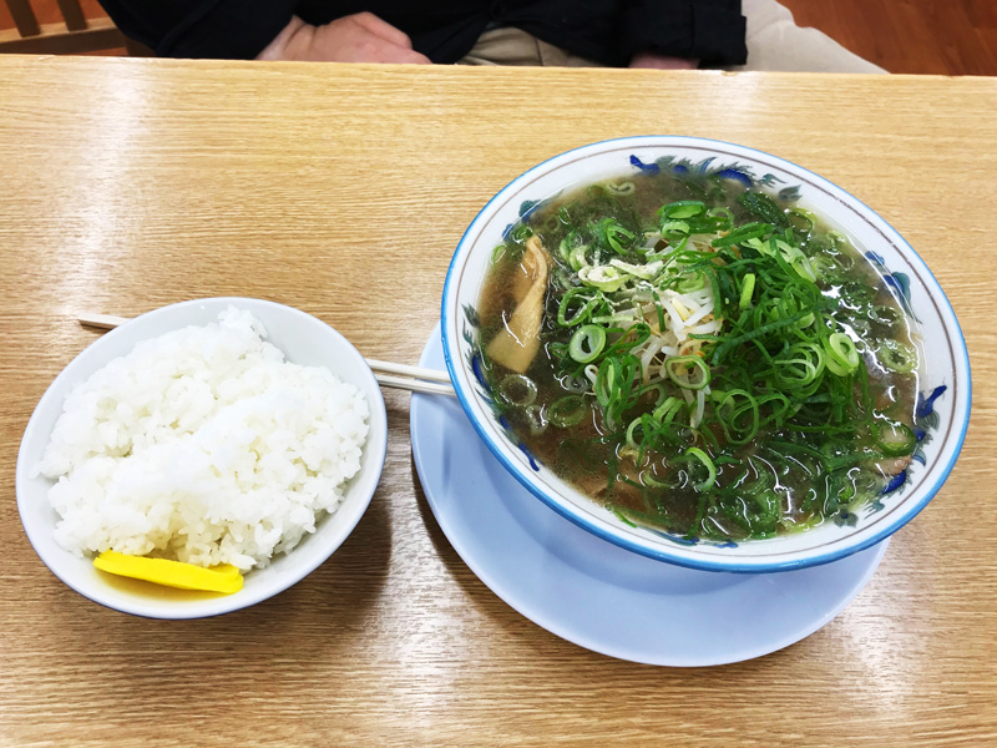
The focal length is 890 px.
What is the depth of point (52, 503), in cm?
33.9
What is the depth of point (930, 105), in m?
0.52
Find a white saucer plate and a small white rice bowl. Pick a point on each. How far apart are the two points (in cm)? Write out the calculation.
White saucer plate: at (606, 570), depth ≈ 36.9 cm
Small white rice bowl: at (203, 451), depth ≈ 35.0 cm
Offset in the image plane ≈ 16.9 cm
Depth offset = 36.9 - 35.0 = 1.9 cm
Straight-line distance = √(offset in the image plane² + depth offset²) = √(16.9² + 1.9²) = 17.0 cm
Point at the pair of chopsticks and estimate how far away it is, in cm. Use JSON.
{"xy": [376, 365], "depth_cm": 39.7}
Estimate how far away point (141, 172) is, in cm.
48.9
